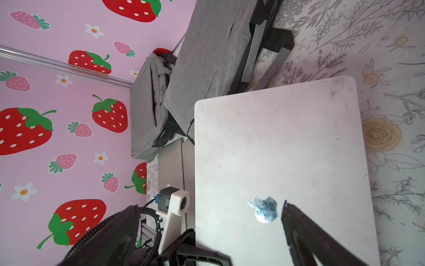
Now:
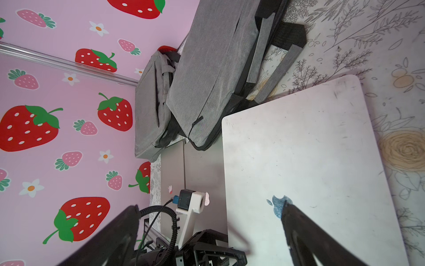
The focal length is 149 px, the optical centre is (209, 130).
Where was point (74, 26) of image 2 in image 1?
[69, 28]
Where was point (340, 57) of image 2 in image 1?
[322, 58]
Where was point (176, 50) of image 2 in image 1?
[171, 52]
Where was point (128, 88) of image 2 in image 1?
[123, 90]
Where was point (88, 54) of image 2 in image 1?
[82, 55]
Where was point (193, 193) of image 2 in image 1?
moved
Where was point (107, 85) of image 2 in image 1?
[101, 87]
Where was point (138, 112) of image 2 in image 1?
[134, 114]
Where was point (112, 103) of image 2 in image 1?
[106, 105]
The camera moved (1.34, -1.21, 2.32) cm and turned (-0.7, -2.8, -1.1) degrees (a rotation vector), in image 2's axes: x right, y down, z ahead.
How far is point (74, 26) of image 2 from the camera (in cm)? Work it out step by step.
Same point in image 1: (69, 28)
Lens distortion: small, but non-square pixels can throw off triangulation
Estimated depth: about 56.6 cm
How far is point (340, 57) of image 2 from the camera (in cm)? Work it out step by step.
Same point in image 1: (322, 58)
Lens distortion: small, but non-square pixels can throw off triangulation
Estimated depth: about 19.5 cm
